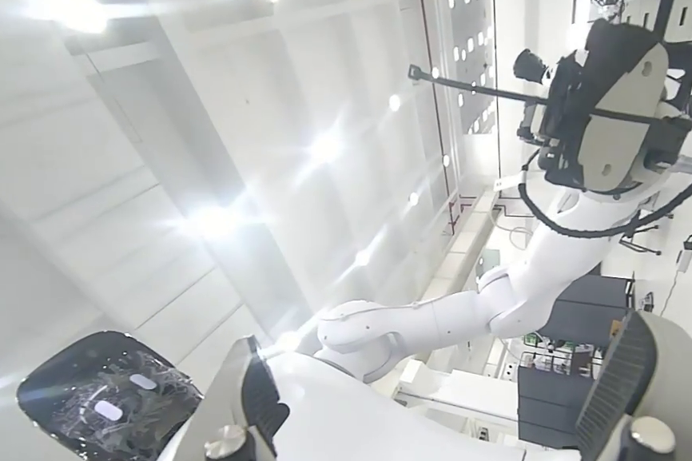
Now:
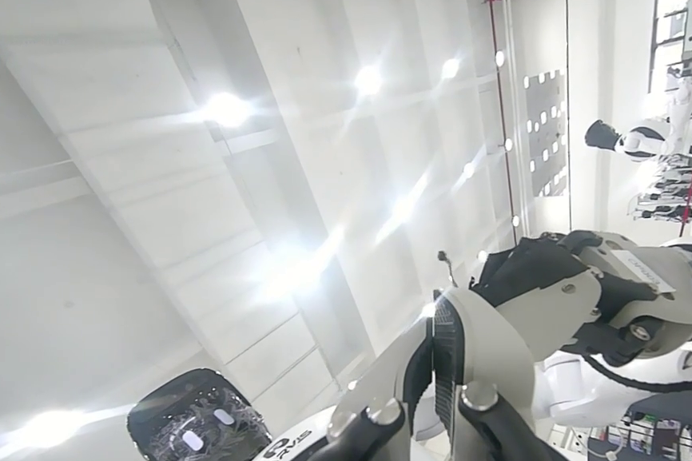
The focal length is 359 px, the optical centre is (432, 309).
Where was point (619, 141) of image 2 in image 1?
[546, 74]
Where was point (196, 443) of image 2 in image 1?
[113, 413]
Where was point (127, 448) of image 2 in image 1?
[25, 428]
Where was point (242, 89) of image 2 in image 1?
out of view
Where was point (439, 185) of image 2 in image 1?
[363, 120]
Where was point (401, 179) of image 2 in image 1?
[320, 112]
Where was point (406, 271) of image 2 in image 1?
[335, 216]
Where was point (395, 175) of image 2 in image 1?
[313, 107]
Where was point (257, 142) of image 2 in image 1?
[131, 57]
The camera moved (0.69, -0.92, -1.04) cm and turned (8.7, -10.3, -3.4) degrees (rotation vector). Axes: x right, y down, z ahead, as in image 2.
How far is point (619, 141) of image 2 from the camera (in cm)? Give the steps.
Same point in image 1: (546, 74)
Lens distortion: small
Without the rotation = (546, 74) rotated by (-8.7, 10.3, 3.4) degrees = (621, 140)
Shift in x = 621 - 619 = 2 px, too small to triangulate
Estimated depth ≈ 262.3 cm
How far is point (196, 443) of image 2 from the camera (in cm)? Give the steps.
Same point in image 1: (113, 413)
Lens distortion: small
Without the rotation = (113, 413) rotated by (-8.7, 10.3, 3.4) degrees = (195, 441)
Shift in y = 441 - 443 = -2 px, too small to triangulate
Estimated depth ≈ 54.8 cm
